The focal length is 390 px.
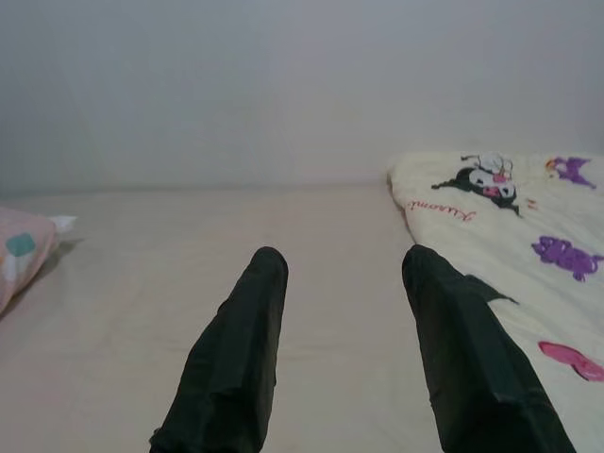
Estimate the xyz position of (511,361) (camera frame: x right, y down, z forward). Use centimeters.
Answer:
(3.5, 2.3, 6.4)

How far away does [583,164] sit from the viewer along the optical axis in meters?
0.964

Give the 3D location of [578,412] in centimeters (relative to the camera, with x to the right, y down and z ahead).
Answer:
(30.3, 20.6, 42.6)

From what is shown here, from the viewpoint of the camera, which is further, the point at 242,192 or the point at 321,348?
the point at 242,192

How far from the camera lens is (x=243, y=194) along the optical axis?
3.436 feet

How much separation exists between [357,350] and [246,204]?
1.704ft

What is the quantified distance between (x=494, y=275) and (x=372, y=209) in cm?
36.0

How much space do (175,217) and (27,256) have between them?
31.3 centimetres

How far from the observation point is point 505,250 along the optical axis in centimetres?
71.3

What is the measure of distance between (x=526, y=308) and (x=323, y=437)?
0.358 metres

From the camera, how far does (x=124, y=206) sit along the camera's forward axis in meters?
1.017

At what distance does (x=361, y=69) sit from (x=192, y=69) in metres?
0.405

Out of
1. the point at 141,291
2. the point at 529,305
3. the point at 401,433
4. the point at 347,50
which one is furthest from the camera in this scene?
the point at 347,50

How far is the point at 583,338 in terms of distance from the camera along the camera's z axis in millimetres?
540

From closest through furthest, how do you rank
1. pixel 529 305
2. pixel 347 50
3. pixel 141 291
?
pixel 529 305 < pixel 141 291 < pixel 347 50

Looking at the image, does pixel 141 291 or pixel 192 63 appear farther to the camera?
pixel 192 63

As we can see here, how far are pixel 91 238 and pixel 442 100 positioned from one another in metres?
0.906

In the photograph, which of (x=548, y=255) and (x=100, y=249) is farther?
(x=100, y=249)

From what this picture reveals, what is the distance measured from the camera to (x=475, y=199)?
88.3cm

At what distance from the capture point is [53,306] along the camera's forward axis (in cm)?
71.8

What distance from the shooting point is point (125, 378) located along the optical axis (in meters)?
0.581

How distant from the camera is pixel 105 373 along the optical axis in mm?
592

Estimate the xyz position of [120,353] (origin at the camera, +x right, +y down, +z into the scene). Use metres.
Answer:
(-0.297, 0.205, 0.622)
